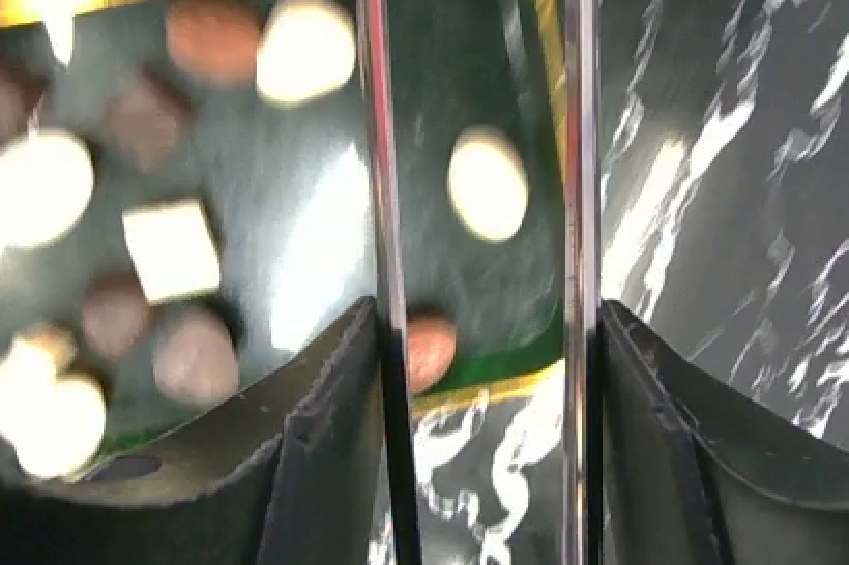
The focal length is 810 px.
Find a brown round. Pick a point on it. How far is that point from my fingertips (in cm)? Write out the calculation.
Where the fingertips would meet: pixel (487, 313), depth ~ 14.9 cm
Brown round: pixel (214, 32), depth ~ 27.6 cm
Forward = object depth - fingertip depth = 27.6 - 14.9 = 12.7 cm
Right of the fingertips ~ -9.5 cm
Down from the fingertips ~ -7.9 cm
Straight-line distance = sqrt(forward**2 + right**2 + down**2) = sqrt(12.7**2 + (-9.5)**2 + (-7.9)**2) = 17.7 cm
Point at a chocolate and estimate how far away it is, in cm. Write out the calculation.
Position in the image: (195, 369)
Edges: (196, 309), (196, 404)
Size in pixels = 404 - 309 = 95 px
Actual size ~ 3.7 cm
Distance = focal length * actual size / size in pixels = 810 * 3.7 / 95 = 31.5 cm
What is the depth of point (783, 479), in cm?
6.8
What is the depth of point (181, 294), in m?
0.32
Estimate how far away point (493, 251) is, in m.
0.33
